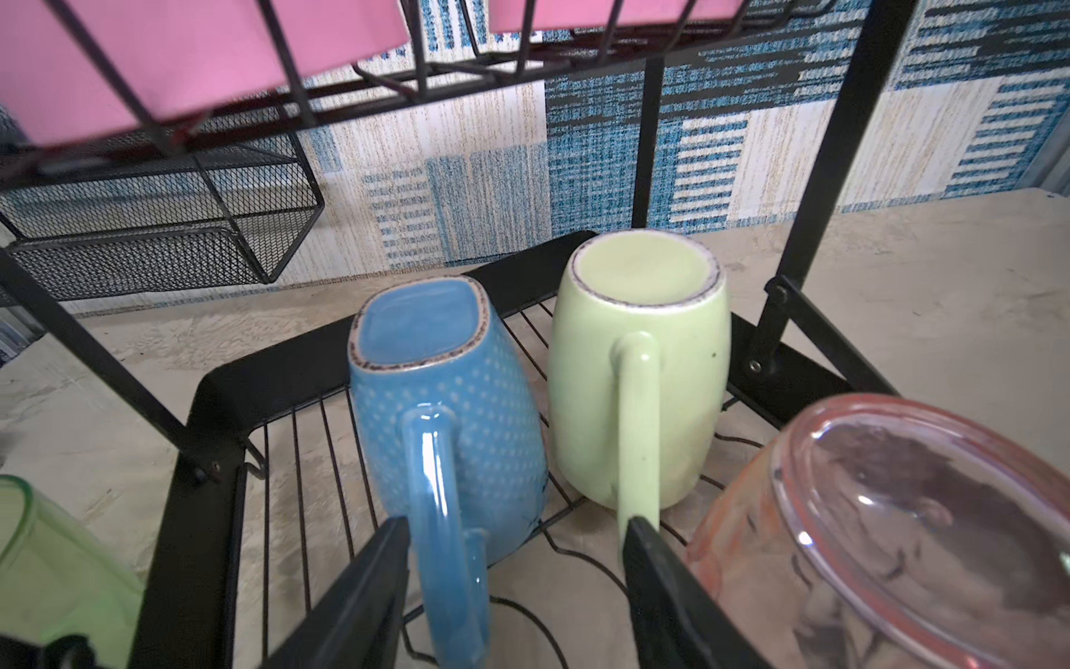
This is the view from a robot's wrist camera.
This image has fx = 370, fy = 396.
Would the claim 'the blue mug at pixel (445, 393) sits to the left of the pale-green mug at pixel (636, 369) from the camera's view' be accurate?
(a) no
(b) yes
(b) yes
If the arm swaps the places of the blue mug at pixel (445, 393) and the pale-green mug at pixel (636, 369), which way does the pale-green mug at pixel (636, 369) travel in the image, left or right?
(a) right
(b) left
(b) left
